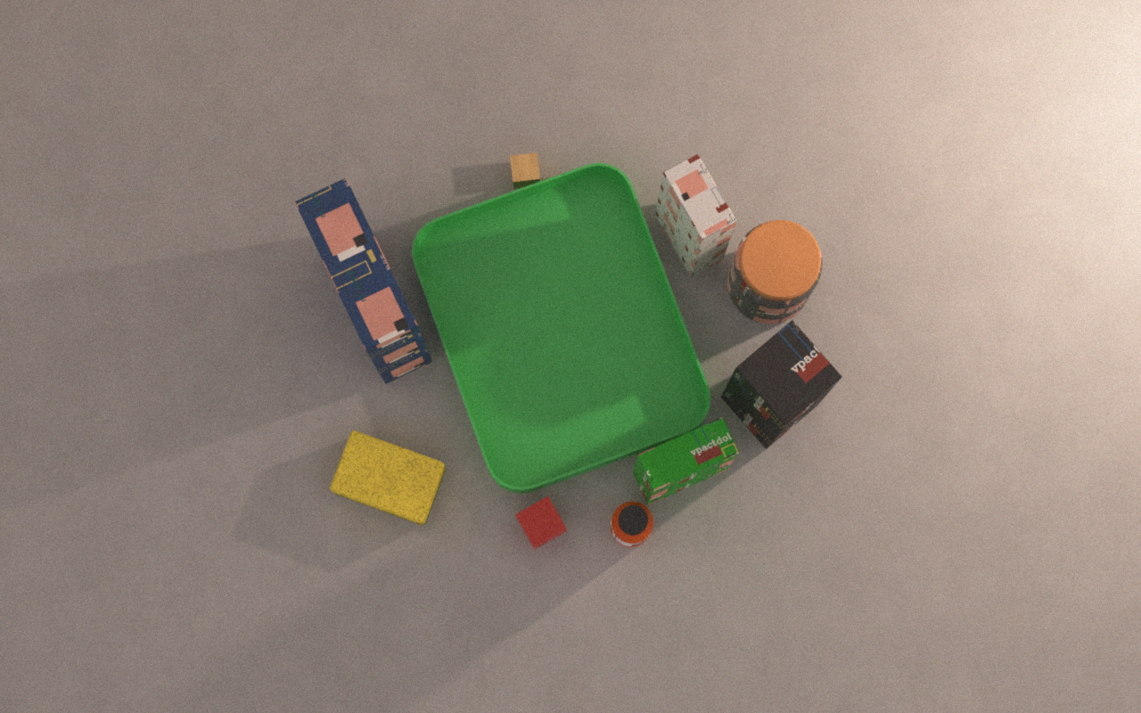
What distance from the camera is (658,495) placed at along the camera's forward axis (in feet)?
6.83

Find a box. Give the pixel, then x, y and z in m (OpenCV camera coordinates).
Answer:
(779, 384), at (0.202, 0.027, 1.977)

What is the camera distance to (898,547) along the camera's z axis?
7.057 ft

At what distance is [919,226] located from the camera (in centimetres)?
220.8

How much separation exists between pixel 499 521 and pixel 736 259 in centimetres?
37.2

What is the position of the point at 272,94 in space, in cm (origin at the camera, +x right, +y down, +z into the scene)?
(-32.5, -28.5, 223.1)

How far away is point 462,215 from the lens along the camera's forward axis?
218.4 centimetres

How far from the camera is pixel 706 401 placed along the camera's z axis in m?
2.16

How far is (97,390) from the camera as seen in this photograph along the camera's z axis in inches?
85.72

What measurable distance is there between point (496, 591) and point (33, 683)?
0.49 metres

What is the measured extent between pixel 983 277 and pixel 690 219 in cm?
37.5

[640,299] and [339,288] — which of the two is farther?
[640,299]

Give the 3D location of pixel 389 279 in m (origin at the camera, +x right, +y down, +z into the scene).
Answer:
(-0.175, -0.074, 1.975)

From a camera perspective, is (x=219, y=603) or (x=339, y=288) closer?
(x=339, y=288)

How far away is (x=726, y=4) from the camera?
2248 millimetres

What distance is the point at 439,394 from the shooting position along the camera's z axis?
7.143ft

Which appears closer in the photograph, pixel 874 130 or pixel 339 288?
pixel 339 288

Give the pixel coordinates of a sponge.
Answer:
(388, 478)

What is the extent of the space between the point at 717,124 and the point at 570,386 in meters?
0.33
